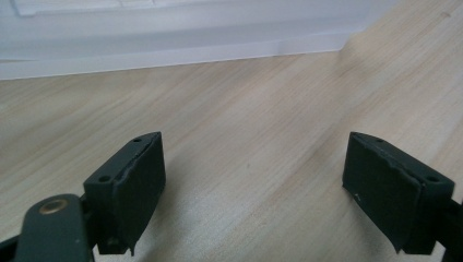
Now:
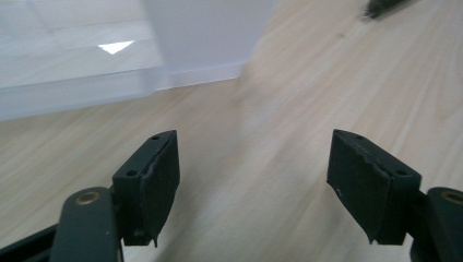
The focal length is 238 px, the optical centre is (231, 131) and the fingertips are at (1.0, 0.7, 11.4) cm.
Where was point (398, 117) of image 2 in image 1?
out of view
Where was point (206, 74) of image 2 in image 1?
[313, 43]
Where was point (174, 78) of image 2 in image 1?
[278, 45]
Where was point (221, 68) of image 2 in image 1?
[329, 37]
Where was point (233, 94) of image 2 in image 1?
[336, 66]
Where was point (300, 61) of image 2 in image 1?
[404, 38]
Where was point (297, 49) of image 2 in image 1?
[399, 26]
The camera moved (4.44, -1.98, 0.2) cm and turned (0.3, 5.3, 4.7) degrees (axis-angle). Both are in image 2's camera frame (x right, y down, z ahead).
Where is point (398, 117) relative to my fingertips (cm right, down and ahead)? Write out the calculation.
Same point in image 1: out of view, so can't triangulate
Depth by eye ≈ 13.8 cm
Right of the camera = (x - centre x) × depth / focal length = (398 - 231) × 13.8 / 238 = 9.7 cm
Down from the camera = (y - centre y) × depth / focal length = (117 - 131) × 13.8 / 238 = -0.8 cm
Offset = (right, down, depth) - fingertips = (9.7, -0.8, 13.8) - (1.0, 0.7, 11.4) = (8.7, -1.5, 2.4) cm
Between the fingers? no
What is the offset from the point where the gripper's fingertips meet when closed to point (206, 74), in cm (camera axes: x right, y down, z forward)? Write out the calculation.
Same point in image 1: (313, 43)
Lens distortion: small
Without the rotation = (313, 43) rotated by (-0.3, -5.3, -4.7) degrees = (282, 41)
Parallax in x = 282 - 206 = 76 px
Pixels from centre = 282 - 231 = 51 px
Depth = (focal length × move right - pixels from centre × move ahead) / parallax = (238 × 4.44 - 51 × 0.2) / 76 = (1056.72 - 10.2) / 76 = 1046.52 / 76 = 13.8 cm
Right of the camera = (x - centre x) × depth / focal length = (206 - 231) × 13.8 / 238 = -1.4 cm
Down from the camera = (y - centre y) × depth / focal length = (74 - 131) × 13.8 / 238 = -3.3 cm
Offset = (right, down, depth) - fingertips = (-1.4, -3.3, 13.8) - (1.0, 0.7, 11.4) = (-2.4, -4.0, 2.4) cm
Between the fingers? no
